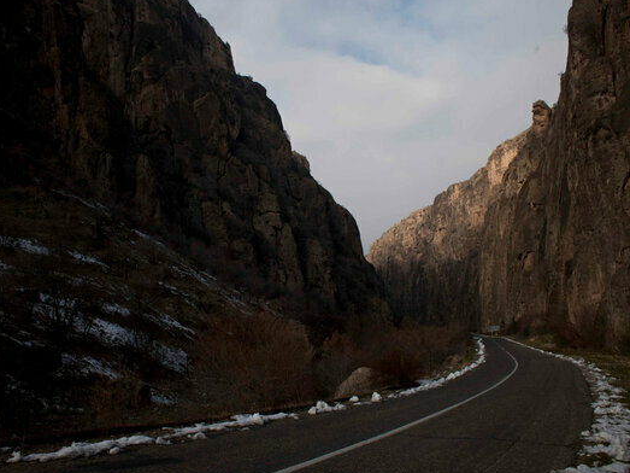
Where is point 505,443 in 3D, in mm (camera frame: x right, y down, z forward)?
(2778, 3026, 6572)

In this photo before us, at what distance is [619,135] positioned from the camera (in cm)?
3509

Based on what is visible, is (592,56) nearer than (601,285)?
No

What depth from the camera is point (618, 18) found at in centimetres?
3884

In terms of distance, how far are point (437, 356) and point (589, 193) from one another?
20.3 m

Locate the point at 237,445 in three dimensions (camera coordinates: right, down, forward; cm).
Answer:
(-106, 285, 597)

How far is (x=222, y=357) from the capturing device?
53.0ft

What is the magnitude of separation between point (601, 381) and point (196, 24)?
3171 inches

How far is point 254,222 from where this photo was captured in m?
55.6

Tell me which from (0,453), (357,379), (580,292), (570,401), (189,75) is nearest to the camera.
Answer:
(0,453)

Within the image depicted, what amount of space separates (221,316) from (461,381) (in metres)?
12.9

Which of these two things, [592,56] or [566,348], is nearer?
[566,348]

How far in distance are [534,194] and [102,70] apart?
6569 cm

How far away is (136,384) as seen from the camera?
44.2ft

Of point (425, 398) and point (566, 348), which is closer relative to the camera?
point (425, 398)

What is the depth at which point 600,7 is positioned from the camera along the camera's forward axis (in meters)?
43.4

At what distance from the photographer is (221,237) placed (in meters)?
47.6

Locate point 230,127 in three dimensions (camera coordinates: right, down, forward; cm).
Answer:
(-1189, -1530, 6133)

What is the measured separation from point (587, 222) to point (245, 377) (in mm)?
39186

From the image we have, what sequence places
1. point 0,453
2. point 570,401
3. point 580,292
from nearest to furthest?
point 0,453 < point 570,401 < point 580,292

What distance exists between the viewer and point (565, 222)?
51018 mm

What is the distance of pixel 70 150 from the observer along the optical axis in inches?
1286

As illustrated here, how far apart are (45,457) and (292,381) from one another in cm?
1055
